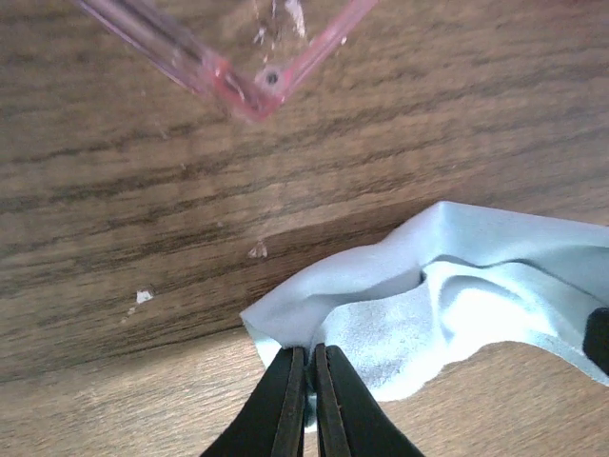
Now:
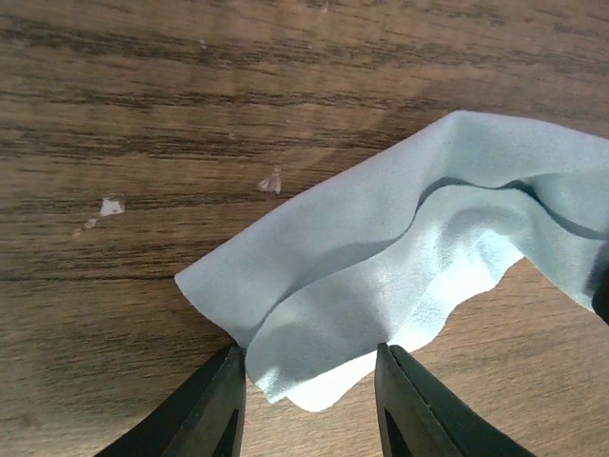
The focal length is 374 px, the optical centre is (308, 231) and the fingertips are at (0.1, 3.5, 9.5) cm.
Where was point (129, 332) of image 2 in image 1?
[176, 384]
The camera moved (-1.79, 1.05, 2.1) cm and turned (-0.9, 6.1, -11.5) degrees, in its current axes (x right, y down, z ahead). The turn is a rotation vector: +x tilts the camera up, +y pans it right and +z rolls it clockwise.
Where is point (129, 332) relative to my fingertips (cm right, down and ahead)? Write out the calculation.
Same point in image 1: (176, 384)
Lens distortion: small
With the camera's turn undone = (176, 384) rotated by (0.9, -6.1, 11.5) degrees = (101, 350)
Shift in x = 101 - 129 = -28 px
Pixels from centre = 101 - 308 = -207 px
Depth = (focal length * move right - pixels from centre * move ahead) / shift = (374 * (-1.79) - (-207) * 2.1) / (-28) = (-669.46 - (-434.7)) / (-28) = -234.76 / (-28) = 8.4 cm
Right of the camera = (x - centre x) * depth / focal length = (129 - 308) * 8.4 / 374 = -4.0 cm
Down from the camera = (y - centre y) * depth / focal length = (332 - 231) * 8.4 / 374 = 2.3 cm
From the fingertips = (right, down, depth) - fingertips = (-4.0, 2.3, 8.4) - (0.1, 3.5, 9.5) = (-4.1, -1.2, -1.1) cm
Would closing now pinch that exact spot? maybe
